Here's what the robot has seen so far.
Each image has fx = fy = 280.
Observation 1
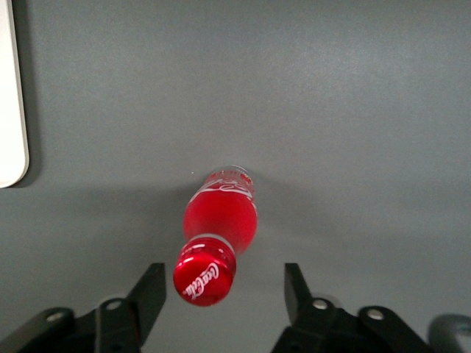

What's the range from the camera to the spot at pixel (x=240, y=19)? about 0.278 m
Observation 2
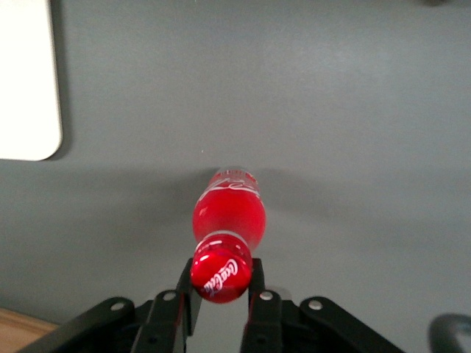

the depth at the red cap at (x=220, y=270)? about 0.122 m
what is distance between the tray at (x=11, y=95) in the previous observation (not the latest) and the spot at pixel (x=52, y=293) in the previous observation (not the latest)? about 0.226 m
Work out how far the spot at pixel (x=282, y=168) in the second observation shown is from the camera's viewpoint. about 0.364 m
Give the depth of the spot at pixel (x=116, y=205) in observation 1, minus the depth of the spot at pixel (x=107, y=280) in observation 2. -0.088 m
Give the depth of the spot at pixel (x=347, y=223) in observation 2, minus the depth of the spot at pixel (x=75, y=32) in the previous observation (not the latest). 0.103 m
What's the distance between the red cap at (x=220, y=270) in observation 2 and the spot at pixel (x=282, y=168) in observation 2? about 0.256 m
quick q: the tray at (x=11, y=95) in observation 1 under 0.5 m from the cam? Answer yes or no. yes
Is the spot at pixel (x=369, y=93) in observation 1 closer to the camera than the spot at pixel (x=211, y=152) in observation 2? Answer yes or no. yes
